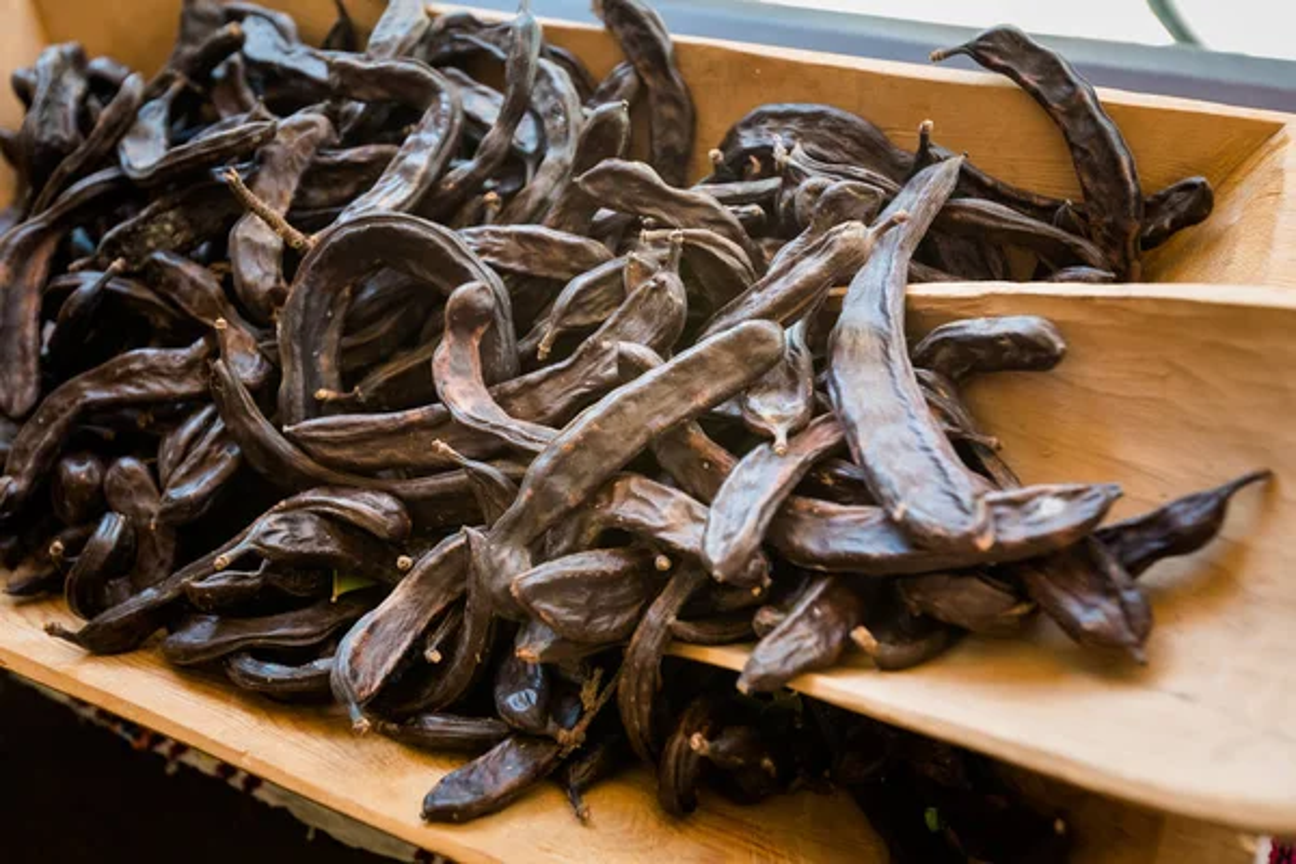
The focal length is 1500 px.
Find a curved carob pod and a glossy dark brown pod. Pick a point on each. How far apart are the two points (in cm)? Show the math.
Curved carob pod: pixel (878, 532), depth ≈ 50.0 cm
Glossy dark brown pod: pixel (897, 394), depth ≈ 52.3 cm
Difference in the image plane ≈ 4.8 cm
Depth difference = 52.3 − 50.0 = 2.3 cm
Straight-line distance = √(difference in the image plane² + depth difference²) = √(4.8² + 2.3²) = 5.3 cm
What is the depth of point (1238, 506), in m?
0.499
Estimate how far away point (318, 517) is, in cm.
61.3
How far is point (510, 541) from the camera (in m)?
0.546
